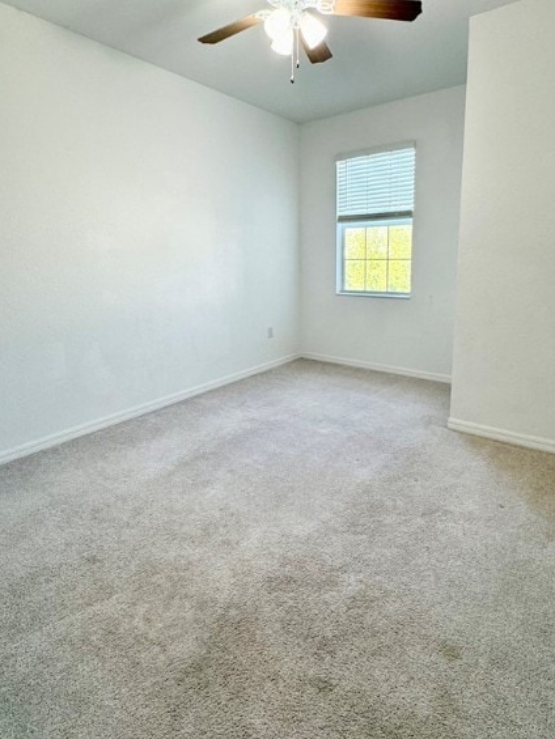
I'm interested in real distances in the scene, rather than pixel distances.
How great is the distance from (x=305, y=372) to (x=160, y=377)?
156 centimetres

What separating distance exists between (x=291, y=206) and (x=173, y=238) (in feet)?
5.43

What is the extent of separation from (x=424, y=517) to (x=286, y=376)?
7.96 ft

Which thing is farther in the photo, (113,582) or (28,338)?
(28,338)

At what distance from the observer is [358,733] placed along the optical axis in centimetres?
119

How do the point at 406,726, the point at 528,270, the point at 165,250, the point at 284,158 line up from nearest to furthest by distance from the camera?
the point at 406,726, the point at 528,270, the point at 165,250, the point at 284,158

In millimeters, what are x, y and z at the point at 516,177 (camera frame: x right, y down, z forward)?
(1455, -1179, 2385)

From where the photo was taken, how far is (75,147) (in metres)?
2.67

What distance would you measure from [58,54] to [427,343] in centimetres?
369

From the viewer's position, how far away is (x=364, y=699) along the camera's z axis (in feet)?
4.16

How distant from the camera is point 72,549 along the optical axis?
6.32ft

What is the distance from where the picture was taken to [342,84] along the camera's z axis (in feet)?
10.7

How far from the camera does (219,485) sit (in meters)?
2.38

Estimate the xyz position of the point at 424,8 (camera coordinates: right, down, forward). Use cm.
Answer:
(87, -213, 221)

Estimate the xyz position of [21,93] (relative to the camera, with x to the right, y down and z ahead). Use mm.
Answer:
(-1530, -1665, 2389)

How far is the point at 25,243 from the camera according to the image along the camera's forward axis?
2.57 meters

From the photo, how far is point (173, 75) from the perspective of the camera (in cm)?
311

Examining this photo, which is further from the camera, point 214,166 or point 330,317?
point 330,317

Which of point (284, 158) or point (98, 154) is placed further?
point (284, 158)

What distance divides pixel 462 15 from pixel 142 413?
137 inches

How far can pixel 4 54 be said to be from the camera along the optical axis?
2284 millimetres

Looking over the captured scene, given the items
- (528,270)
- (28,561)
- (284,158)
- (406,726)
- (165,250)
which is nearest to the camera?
(406,726)

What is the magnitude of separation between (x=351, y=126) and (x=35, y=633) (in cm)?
449
